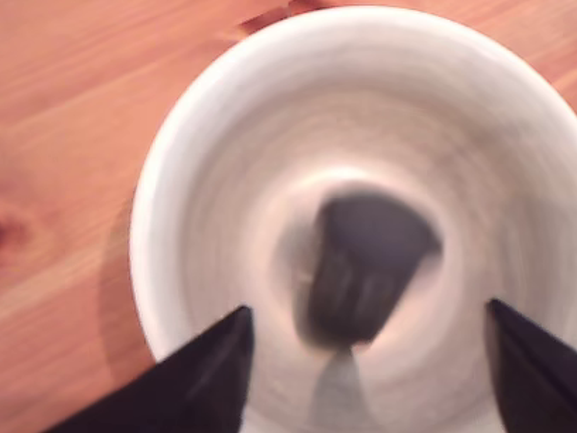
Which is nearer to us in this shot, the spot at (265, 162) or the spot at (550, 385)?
The spot at (550, 385).

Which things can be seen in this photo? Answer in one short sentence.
A dark object inside a white round container on a wooden surface, with dark gripper fingers at the bottom edge.

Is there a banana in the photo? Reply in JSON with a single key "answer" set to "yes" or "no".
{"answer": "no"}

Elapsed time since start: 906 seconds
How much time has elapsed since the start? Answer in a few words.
906 seconds

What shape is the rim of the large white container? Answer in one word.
Round

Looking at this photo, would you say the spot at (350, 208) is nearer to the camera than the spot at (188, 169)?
No.

